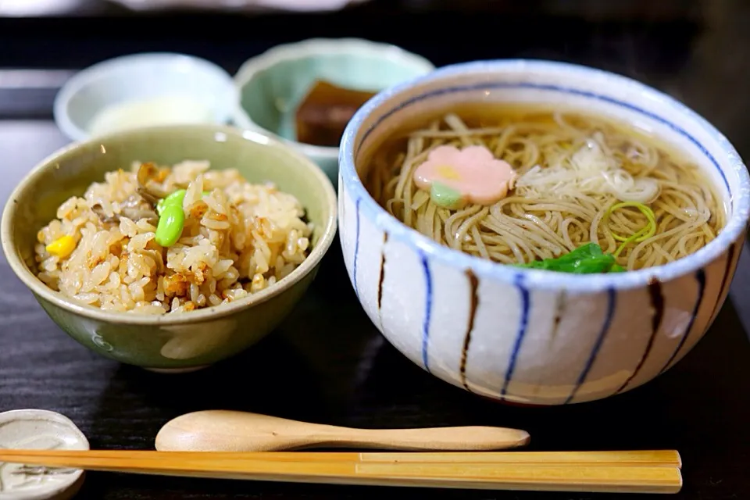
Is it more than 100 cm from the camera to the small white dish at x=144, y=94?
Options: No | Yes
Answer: No
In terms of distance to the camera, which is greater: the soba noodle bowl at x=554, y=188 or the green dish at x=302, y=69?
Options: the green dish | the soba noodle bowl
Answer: the green dish
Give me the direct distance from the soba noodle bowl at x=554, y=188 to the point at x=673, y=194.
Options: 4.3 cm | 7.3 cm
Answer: 4.3 cm
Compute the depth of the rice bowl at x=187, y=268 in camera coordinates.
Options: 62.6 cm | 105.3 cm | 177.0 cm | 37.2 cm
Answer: 37.2 cm
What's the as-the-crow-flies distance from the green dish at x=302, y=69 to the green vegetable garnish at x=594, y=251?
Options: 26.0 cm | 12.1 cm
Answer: 26.0 cm
